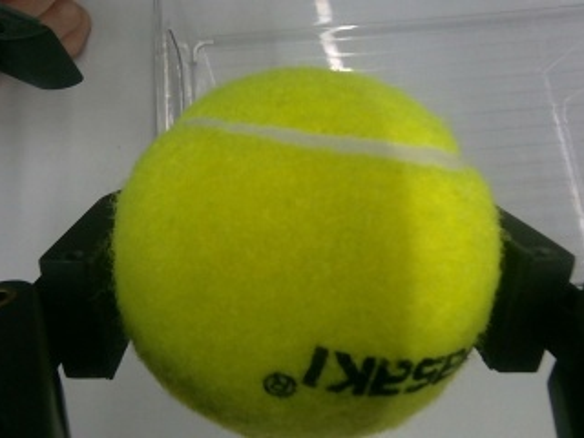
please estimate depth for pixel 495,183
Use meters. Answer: approximately 0.226 m
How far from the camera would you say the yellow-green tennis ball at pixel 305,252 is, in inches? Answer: approximately 2.2 in
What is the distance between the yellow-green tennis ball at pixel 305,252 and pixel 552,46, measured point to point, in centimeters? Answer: approximately 25.6 cm
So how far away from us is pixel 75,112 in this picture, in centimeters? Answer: approximately 21.8 cm
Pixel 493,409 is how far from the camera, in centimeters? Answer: approximately 20.4 cm
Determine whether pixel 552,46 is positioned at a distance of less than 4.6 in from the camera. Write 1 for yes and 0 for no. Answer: 0
